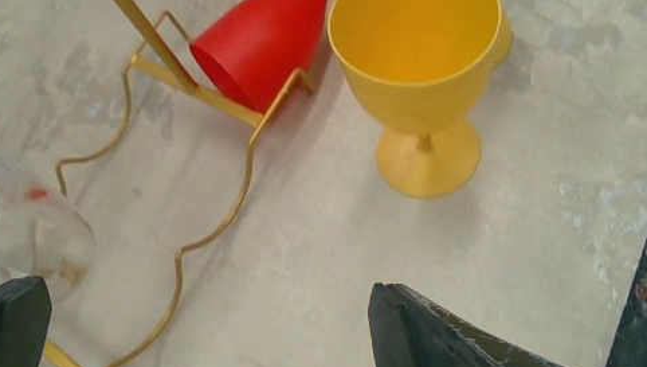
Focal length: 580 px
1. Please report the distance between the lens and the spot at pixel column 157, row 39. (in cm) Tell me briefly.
I'd say 39.6 cm.
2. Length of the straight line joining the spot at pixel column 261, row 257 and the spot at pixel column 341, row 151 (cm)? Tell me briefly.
Best guess: 10.5 cm.
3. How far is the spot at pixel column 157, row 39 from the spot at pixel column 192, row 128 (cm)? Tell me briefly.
12.0 cm
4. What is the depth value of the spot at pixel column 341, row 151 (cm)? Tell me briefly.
I'd say 46.6 cm.
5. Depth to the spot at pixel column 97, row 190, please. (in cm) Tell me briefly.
About 50.2 cm from the camera.
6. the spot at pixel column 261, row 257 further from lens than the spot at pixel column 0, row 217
yes
